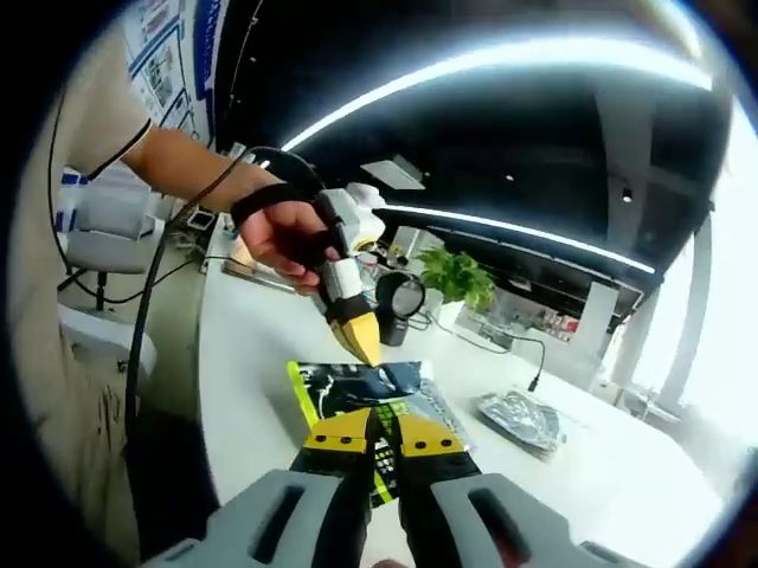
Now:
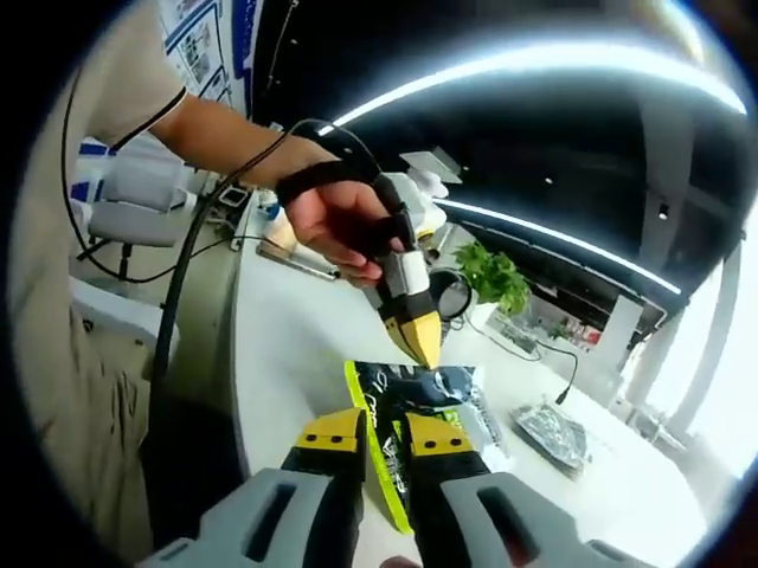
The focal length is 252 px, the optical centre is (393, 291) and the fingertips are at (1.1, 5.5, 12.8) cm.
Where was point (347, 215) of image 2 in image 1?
[289, 232]
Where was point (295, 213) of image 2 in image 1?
[246, 232]
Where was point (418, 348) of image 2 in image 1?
[358, 347]
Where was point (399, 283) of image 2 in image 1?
[335, 288]
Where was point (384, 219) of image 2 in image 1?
[320, 232]
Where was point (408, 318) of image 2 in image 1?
[345, 320]
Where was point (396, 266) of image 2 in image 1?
[330, 273]
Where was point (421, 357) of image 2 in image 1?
[362, 356]
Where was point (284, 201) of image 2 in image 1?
[237, 223]
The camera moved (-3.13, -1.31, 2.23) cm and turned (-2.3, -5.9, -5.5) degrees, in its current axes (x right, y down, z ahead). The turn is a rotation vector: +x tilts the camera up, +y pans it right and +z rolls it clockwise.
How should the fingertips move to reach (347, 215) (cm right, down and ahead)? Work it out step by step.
Match in image 1: (289, 232)
Lens distortion: too large to triangulate
Estimated depth: about 21.4 cm
Right of the camera: about -4.0 cm
Down from the camera: about -6.7 cm
From the fingertips = (right, down, depth) - fingertips = (-4.0, -6.7, 21.4) - (1.1, 5.5, 12.8) = (-5.1, -12.2, 8.6) cm
Between the fingers? no
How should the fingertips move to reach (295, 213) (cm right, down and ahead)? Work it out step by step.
Match in image 1: (246, 232)
Lens distortion: too large to triangulate
Estimated depth: about 20.6 cm
Right of the camera: about -8.8 cm
Down from the camera: about -7.0 cm
From the fingertips = (right, down, depth) - fingertips = (-8.8, -7.0, 20.6) - (1.1, 5.5, 12.8) = (-9.9, -12.5, 7.8) cm
Between the fingers? no
